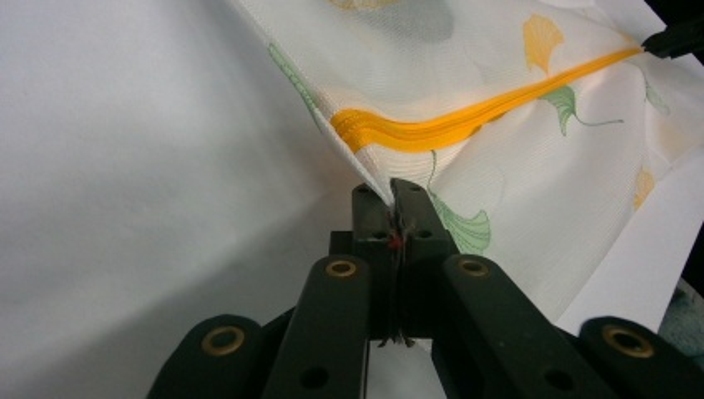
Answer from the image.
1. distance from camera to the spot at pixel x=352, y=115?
0.140 m
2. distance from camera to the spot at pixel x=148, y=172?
0.108 m
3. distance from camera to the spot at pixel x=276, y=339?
0.065 m
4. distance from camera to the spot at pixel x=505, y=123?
0.208 m
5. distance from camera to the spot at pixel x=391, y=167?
0.146 m
